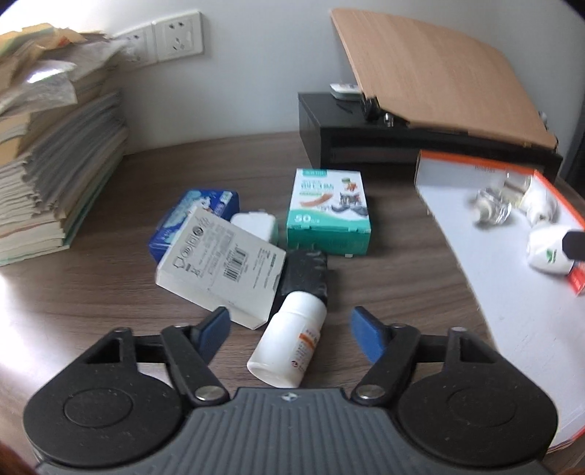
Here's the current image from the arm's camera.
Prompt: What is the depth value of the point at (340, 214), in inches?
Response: It's about 9.0 in away.

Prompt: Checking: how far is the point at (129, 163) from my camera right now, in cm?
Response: 41.7 cm.

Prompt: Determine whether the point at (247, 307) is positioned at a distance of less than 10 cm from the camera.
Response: No

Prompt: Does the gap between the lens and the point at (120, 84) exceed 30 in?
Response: No

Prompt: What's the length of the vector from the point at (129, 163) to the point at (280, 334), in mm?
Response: It's about 443 mm.

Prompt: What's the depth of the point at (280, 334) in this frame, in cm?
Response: It's about 15.0 cm away.

